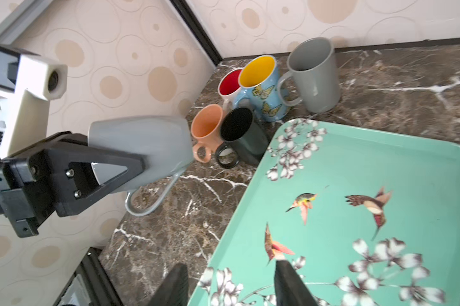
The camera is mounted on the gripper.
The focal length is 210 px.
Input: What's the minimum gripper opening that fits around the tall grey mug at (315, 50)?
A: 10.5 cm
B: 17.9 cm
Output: A
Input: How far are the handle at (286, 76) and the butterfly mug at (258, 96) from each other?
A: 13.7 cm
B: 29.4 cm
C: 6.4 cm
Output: C
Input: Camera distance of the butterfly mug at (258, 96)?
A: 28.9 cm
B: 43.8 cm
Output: B
